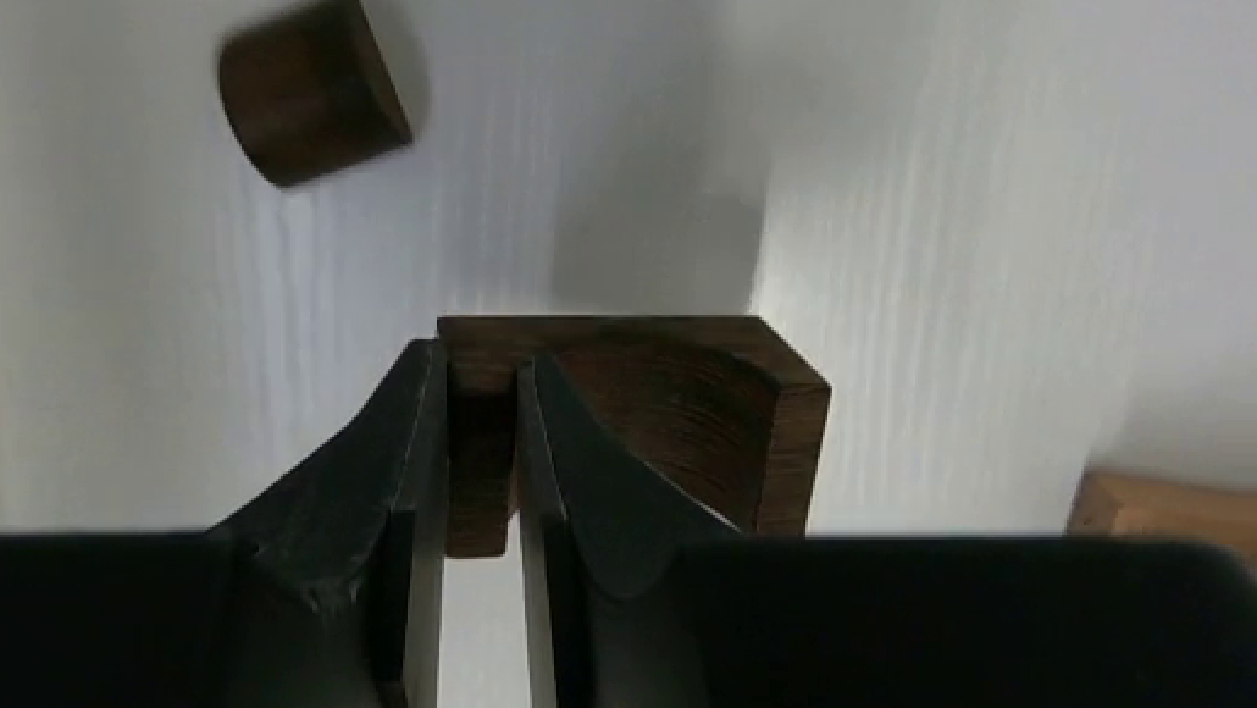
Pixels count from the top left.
- Suppose the tan block @ [1160, 506] gets packed so it sits right over the dark brown block @ [648, 416]. In the photo, does the tan block @ [1160, 506] move right or left?
[1] left
[2] right
- [1]
- To shift a zoomed-in viewing window from the rounded dark block @ [318, 86] over to the tan block @ [1160, 506], would the window move right or left?
[1] right
[2] left
- [1]
- If you slide a sheet of paper down over the printed photo from its top edge, which of the rounded dark block @ [318, 86] or the dark brown block @ [648, 416] gets hidden first?
[1] the rounded dark block
[2] the dark brown block
- [1]
- A gripper sweeps horizontally across the image from the right edge to the left edge. Which does it pass first, the rounded dark block @ [318, 86] or the dark brown block @ [648, 416]?
[1] the dark brown block
[2] the rounded dark block
- [1]
- If you index the photo as a matrix with rows counted from the top, does the tan block @ [1160, 506] sit in a later row than the rounded dark block @ [318, 86]?
[1] no
[2] yes
- [2]
